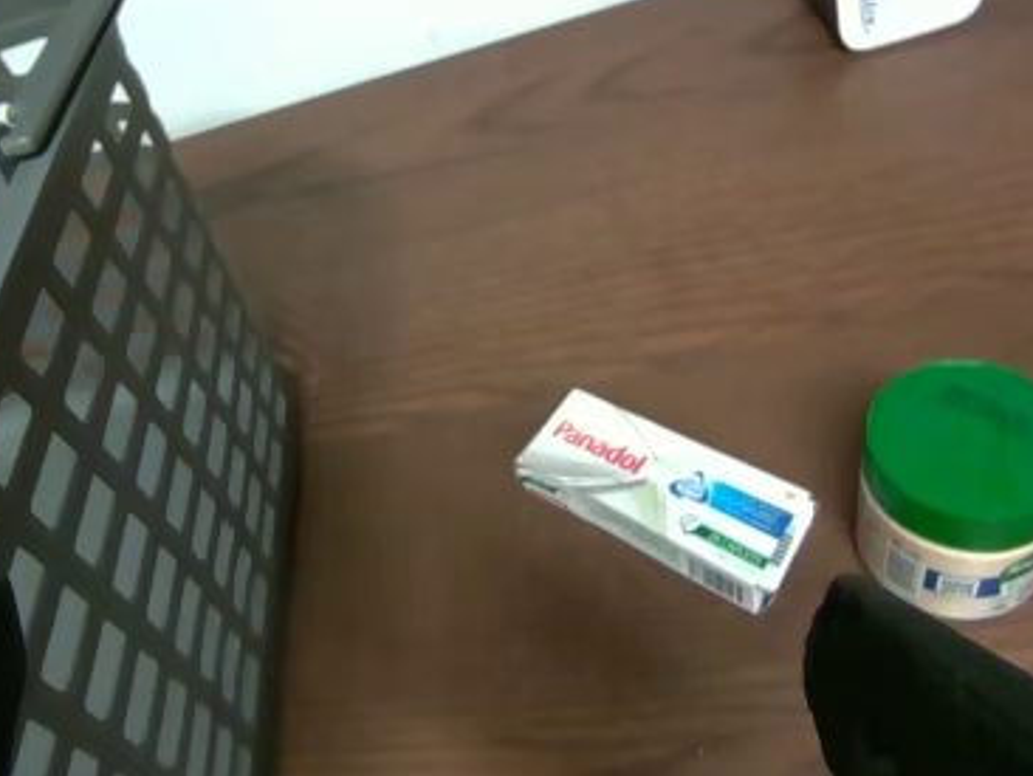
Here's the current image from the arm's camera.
(1) Give your best guess for how wide the white Panadol box @ x=664, y=492 is. Give it in cm.
Solution: 5.3 cm
(2) How long do you think the white Panadol box @ x=664, y=492 is? Give it in cm.
Solution: 11.9 cm
